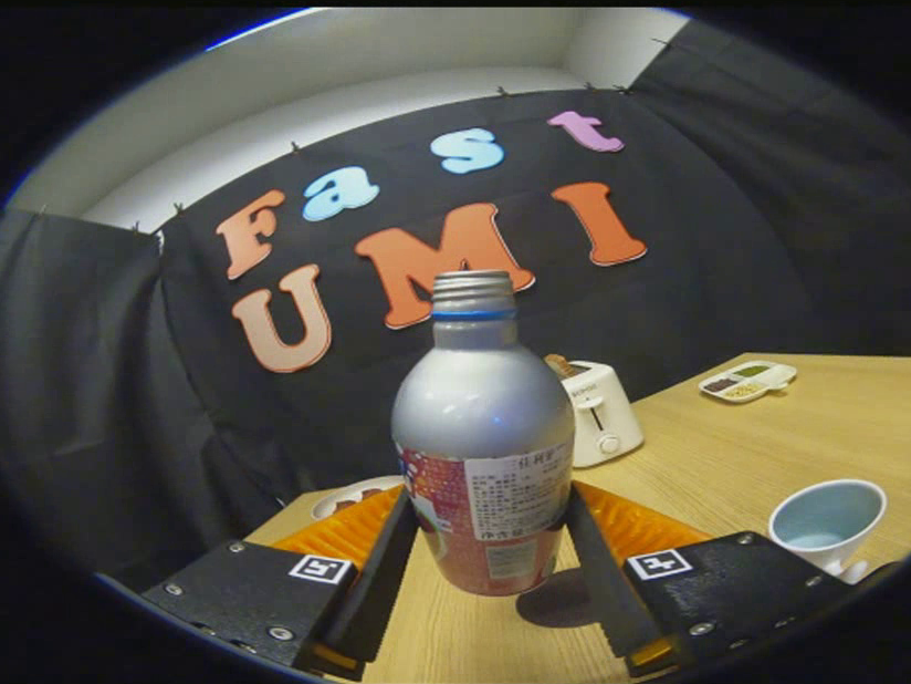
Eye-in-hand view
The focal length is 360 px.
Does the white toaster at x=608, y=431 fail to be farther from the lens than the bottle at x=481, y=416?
no
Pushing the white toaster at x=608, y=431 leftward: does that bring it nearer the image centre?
yes
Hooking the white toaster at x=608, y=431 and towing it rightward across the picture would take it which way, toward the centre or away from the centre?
away from the centre
